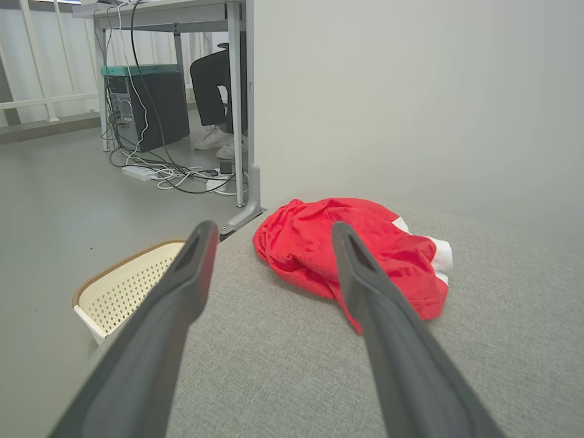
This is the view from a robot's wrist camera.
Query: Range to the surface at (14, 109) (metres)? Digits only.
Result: 2.337
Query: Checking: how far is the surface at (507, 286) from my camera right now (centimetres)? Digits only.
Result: 32.1
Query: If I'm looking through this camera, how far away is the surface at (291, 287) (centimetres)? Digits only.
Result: 32.2
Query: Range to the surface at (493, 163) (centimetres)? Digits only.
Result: 67.6
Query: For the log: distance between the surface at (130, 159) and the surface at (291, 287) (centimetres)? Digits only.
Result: 182.9
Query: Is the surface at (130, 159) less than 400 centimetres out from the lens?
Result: Yes.
